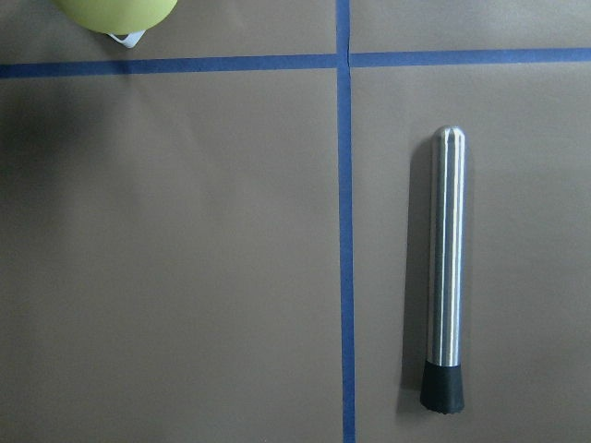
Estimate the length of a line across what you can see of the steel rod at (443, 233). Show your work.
Actual size ~ 20.9 cm
Endpoints: (441, 412), (445, 127)
Apparent size = sqrt((445 - 441)**2 + (412 - 127)**2) = 285 px
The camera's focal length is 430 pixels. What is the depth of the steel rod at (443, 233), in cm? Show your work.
Depth = focal length * actual size / apparent size = 430 * 20.9 / 285 = 31.5 cm
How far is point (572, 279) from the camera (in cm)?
33.1
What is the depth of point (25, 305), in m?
0.331
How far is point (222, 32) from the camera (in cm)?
30.9
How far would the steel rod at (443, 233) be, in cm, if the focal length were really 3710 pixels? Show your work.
Depth = focal length * actual size / apparent size = 3710 * 20.9 / 285 = 272.1 cm
